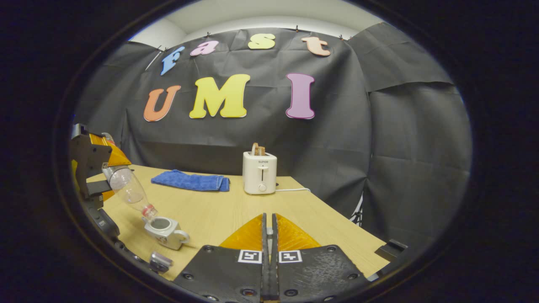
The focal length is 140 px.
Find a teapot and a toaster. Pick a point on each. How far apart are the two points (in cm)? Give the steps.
Teapot: pixel (165, 230), depth: about 14.7 cm
Toaster: pixel (260, 172), depth: about 49.0 cm
Gap in the image plane: about 15.9 cm
Depth gap = 49.0 - 14.7 = 34.3 cm
Total distance = sqrt(gap in the image plane^2 + depth gap^2) = sqrt(15.9^2 + 34.3^2) = 37.8 cm
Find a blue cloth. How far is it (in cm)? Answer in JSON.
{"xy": [190, 181], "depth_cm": 52.0}
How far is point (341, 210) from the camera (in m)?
0.704
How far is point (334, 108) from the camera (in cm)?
58.8
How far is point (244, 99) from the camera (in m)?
0.631
